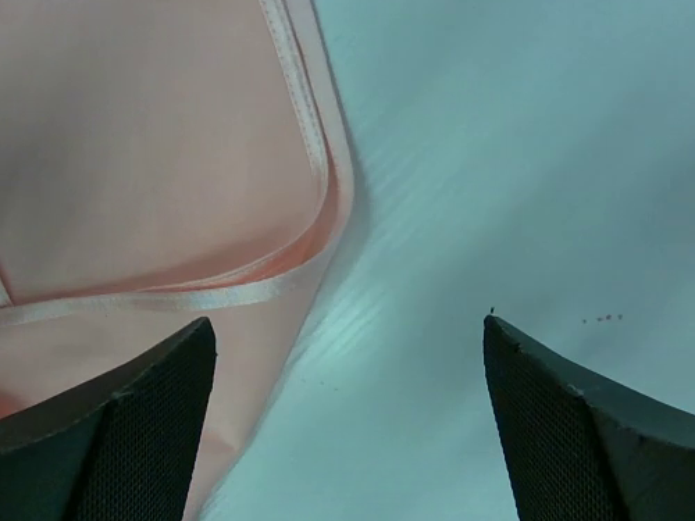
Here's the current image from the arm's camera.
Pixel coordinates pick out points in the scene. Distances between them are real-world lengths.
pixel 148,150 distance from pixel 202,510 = 16.1 centimeters
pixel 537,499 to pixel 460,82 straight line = 12.9 centimeters
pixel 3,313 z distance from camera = 24.2 centimeters
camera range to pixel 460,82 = 18.0 centimeters
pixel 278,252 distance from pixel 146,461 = 11.4 centimeters
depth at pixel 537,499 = 10.9 centimeters
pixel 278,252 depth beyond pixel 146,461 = 10.6 centimeters
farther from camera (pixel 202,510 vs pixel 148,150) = pixel 202,510
